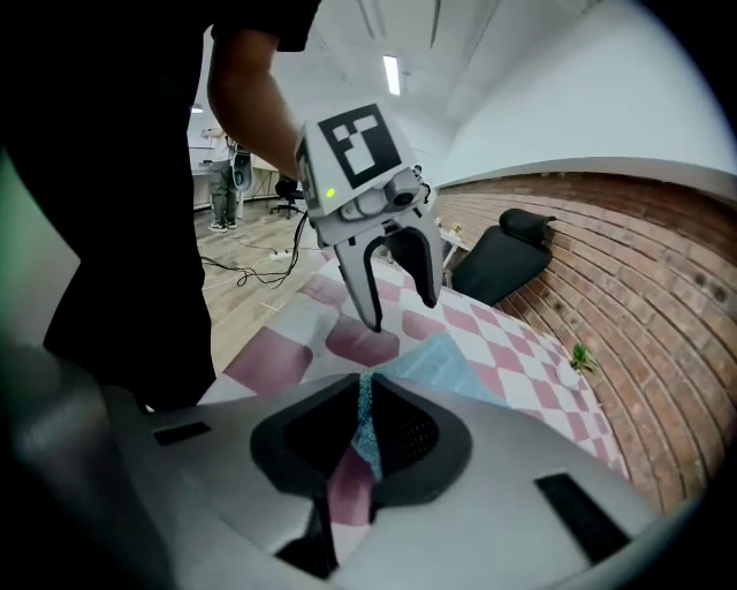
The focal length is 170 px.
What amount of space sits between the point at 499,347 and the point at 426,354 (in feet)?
0.634

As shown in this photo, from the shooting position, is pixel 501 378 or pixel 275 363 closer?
pixel 275 363

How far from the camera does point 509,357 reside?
26.2 cm

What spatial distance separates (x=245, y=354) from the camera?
5.33 inches

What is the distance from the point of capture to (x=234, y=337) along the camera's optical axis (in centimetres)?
83.2

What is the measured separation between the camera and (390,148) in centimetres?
10.9

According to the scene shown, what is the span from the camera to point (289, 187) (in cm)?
263.9

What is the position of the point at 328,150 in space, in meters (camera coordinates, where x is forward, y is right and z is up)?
(0.093, -0.026, 0.091)

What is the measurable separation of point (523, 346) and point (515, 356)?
7.9 centimetres

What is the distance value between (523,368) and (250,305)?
137.0cm

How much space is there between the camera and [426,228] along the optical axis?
167 mm

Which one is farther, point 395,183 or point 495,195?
point 495,195

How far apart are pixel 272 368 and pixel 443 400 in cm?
14.0

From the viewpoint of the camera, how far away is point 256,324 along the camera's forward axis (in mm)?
959

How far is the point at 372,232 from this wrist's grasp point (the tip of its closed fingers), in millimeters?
116

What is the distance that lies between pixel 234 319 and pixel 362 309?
1138 mm

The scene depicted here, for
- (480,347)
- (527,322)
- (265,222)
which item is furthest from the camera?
(265,222)

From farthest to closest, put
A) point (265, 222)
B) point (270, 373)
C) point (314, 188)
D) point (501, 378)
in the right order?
point (265, 222), point (501, 378), point (270, 373), point (314, 188)

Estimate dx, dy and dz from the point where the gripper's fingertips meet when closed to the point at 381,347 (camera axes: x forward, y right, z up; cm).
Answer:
(9.5, 2.2, -1.5)

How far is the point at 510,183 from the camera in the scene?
0.990 m

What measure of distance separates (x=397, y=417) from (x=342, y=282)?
0.233m

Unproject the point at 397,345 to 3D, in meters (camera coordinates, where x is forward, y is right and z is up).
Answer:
(0.212, 0.036, -0.069)

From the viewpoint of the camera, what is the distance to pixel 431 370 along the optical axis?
7.11 inches

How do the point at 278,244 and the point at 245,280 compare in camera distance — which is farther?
the point at 278,244

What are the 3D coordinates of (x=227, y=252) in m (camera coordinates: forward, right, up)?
(1.393, -1.382, 0.364)

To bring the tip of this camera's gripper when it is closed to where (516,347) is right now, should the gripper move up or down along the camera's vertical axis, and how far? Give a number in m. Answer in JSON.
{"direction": "down", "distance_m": 0.070}

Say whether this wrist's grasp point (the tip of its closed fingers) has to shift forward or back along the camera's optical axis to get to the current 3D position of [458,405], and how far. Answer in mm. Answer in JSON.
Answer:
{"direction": "back", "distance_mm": 43}
